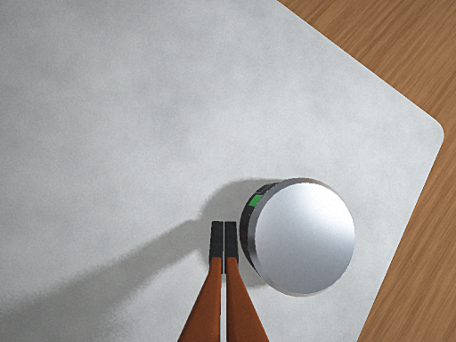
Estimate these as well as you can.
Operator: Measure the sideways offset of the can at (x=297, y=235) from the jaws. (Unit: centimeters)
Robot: Right 5.2 centimeters
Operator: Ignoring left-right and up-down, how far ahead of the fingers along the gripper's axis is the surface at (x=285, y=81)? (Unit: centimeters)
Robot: About 8.9 centimeters
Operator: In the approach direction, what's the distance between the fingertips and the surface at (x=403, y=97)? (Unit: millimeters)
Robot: About 103 millimeters
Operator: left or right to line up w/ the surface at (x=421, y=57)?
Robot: Right
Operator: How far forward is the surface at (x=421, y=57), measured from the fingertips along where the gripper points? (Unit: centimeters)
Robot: About 13.4 centimeters
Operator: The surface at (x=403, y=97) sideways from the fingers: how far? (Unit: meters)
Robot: Right 0.185 meters
